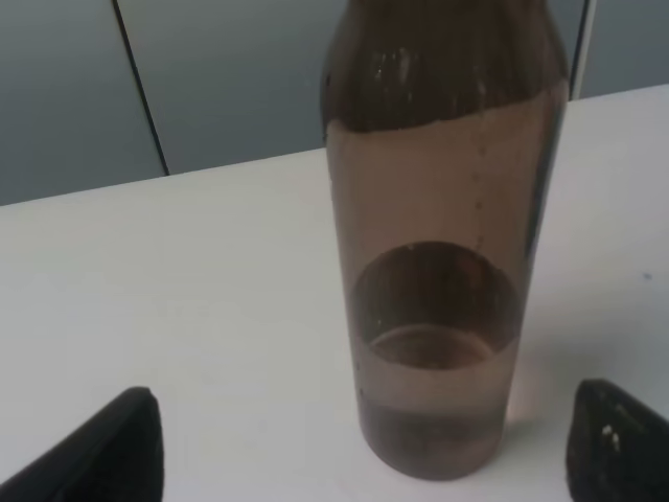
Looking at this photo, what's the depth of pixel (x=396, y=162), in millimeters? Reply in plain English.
Pixel (x=396, y=162) has a depth from the camera of 162 millimeters.
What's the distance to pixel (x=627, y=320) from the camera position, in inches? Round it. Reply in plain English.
Seen from the camera, pixel (x=627, y=320) lies at a depth of 12 inches.
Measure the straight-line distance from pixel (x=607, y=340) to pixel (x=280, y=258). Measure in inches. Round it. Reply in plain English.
The vector from pixel (x=607, y=340) to pixel (x=280, y=258) has a length of 7 inches.
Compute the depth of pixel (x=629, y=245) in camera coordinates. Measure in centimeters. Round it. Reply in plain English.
In camera coordinates, pixel (x=629, y=245) has a depth of 36 centimeters.
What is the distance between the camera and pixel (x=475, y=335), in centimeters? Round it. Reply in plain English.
Along the camera's viewing axis, pixel (x=475, y=335) is 20 centimeters out.
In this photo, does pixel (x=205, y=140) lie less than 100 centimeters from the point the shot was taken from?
Yes
